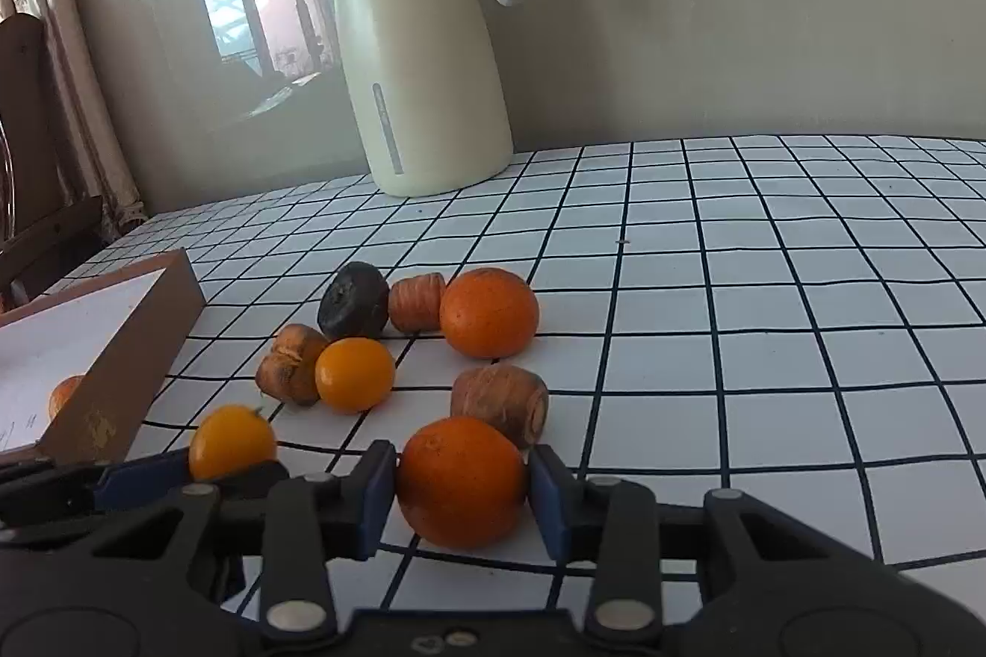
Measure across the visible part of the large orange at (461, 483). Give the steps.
Physical span ≈ 3.2 cm
Opposite edges: (461, 416), (461, 548)
Apparent span = 548 - 416 = 132 px
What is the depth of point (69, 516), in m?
0.15
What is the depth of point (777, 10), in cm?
40.1
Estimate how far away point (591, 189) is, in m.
0.40
